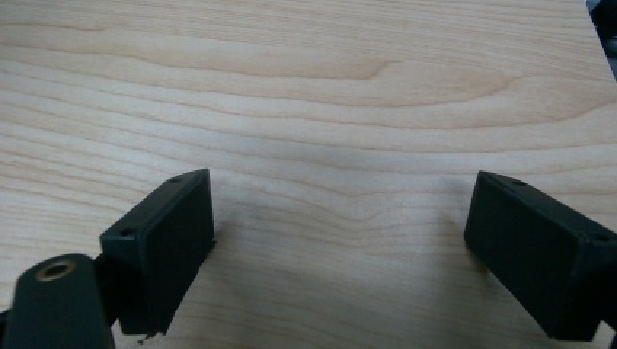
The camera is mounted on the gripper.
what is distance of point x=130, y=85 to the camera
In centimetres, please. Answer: 13.3 cm
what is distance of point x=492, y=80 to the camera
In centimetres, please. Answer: 13.1 cm
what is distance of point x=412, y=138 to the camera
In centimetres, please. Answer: 11.8 cm
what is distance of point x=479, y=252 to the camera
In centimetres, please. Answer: 9.3 cm
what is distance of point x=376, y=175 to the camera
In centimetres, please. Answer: 11.2 cm
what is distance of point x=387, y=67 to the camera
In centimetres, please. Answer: 13.5 cm
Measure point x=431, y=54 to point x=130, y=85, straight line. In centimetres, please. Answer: 13.0 cm
